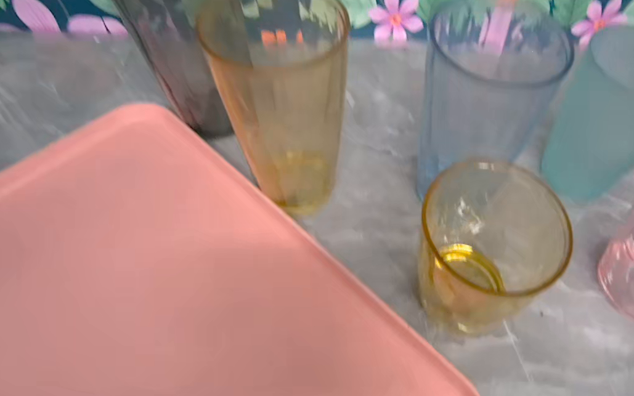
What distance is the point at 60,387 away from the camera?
280 mm

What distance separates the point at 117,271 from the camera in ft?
1.055

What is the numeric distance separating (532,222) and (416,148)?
5.93 inches

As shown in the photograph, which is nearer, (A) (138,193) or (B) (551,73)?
(B) (551,73)

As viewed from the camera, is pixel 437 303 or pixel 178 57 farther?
pixel 178 57

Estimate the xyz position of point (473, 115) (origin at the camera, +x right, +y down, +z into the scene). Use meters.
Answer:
(0.090, -0.044, 0.226)

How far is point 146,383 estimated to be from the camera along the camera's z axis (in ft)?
0.903

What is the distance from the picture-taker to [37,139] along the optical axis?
40.1cm

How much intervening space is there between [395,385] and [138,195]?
0.790ft

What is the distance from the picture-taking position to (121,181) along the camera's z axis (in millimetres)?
367

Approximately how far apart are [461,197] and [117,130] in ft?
1.009

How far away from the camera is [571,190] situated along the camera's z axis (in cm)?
31.8

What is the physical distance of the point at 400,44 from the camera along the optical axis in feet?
1.613

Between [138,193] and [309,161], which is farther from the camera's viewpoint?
[138,193]

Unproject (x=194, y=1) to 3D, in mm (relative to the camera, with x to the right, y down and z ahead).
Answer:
(-75, -118, 288)

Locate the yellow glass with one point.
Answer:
[491, 244]

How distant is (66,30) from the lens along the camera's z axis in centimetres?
51.6

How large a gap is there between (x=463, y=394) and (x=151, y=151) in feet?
1.012
